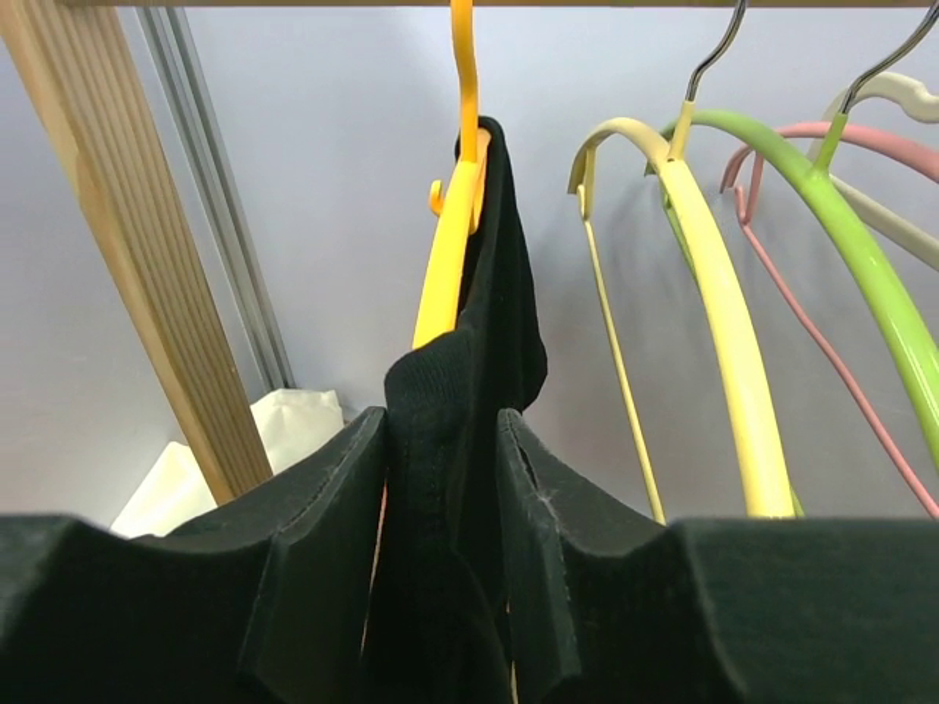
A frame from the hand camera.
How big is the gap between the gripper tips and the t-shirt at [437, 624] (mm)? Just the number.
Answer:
48
